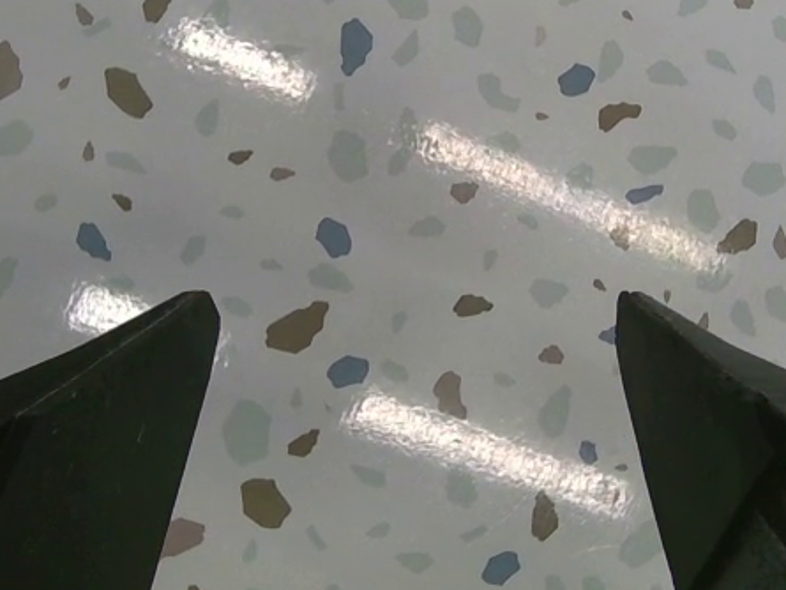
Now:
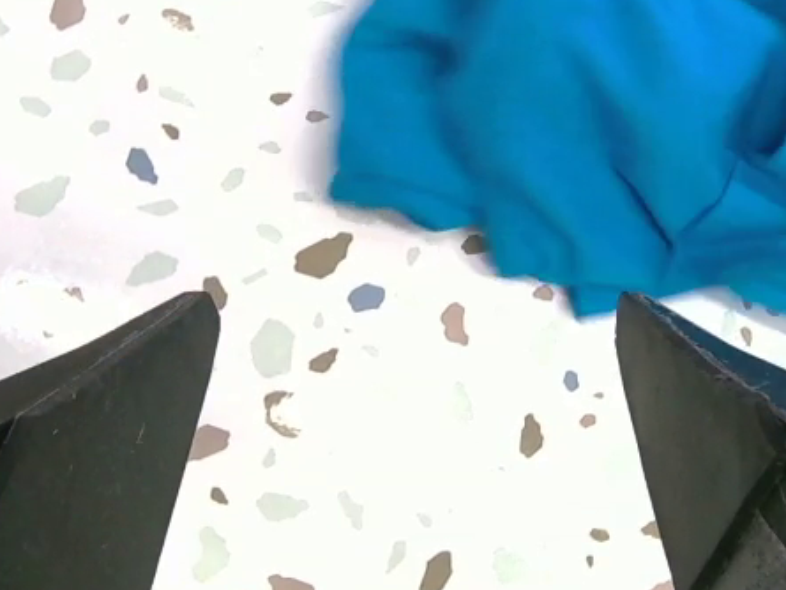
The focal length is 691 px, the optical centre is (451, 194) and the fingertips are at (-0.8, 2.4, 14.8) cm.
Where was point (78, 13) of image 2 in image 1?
[15, 80]
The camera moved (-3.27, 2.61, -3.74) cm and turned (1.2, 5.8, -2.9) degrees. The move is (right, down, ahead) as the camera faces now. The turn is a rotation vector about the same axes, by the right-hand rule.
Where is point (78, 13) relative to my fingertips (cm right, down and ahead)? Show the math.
In image 1: (15, 80)
Lens distortion: small
Without the rotation = (15, 80) rotated by (-1.2, -5.8, 2.9) degrees = (-81, 62)
Parallax in x = -81 − 78 = -159 px
Pixels from centre = -81 − 451 = -532 px
Depth = (focal length × move right − pixels from centre × move ahead) / parallax = (691 × (-3.27) − (-532) × (-3.74)) / (-159) = (-2259.57 − 1989.68) / (-159) = -4249.25 / (-159) = 26.7 cm
Right of the camera ≈ -14.6 cm
Down from the camera ≈ -7.1 cm
Offset = (right, down, depth) − fingertips = (-14.6, -7.1, 26.7) − (-0.8, 2.4, 14.8) = (-13.8, -9.5, 11.9) cm
Between the fingers? no
